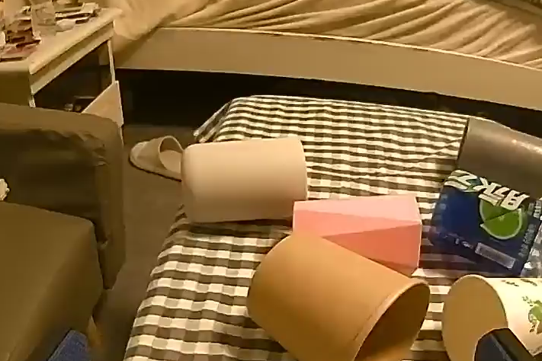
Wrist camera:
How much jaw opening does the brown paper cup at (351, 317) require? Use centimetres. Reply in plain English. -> The brown paper cup at (351, 317) has a width of 7.0 cm.
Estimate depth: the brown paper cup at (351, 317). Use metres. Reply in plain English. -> The depth of the brown paper cup at (351, 317) is 0.237 m.
